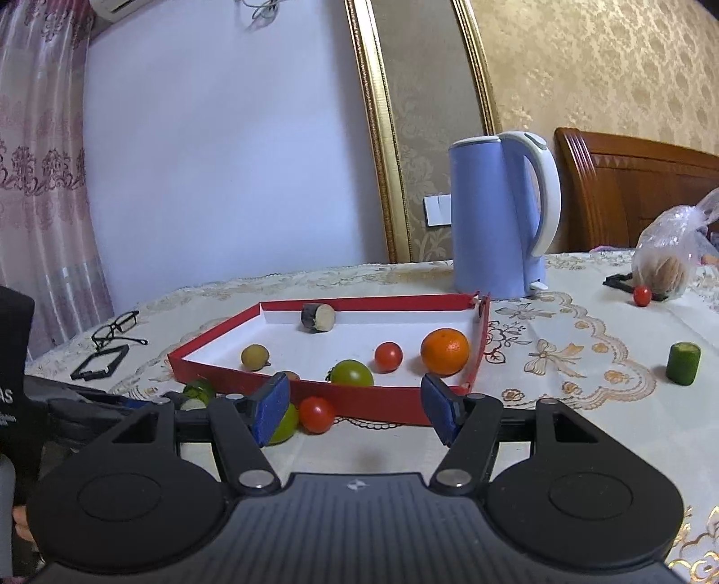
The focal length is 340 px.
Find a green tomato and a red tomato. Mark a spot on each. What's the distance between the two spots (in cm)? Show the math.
Green tomato: at (348, 372), depth ≈ 26.0 cm
Red tomato: at (315, 410), depth ≈ 23.0 cm
Offset in the image plane ≈ 3.2 cm
Depth offset = 26.0 - 23.0 = 3.0 cm
Straight-line distance = sqrt(offset in the image plane^2 + depth offset^2) = sqrt(3.2^2 + 3.0^2) = 4.4 cm
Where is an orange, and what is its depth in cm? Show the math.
Pixel: (445, 347)
Edges: (420, 351), (469, 351)
Span in pixels = 469 - 420 = 49 px
True span ≈ 4.2 cm
Distance from the camera = focal length * true span / span in pixels = 340 * 4.2 / 49 = 29.1 cm
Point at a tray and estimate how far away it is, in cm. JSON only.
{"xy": [400, 319], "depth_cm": 40.9}
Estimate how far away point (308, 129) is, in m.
1.02
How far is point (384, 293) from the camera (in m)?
0.56
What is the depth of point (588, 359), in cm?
25.4
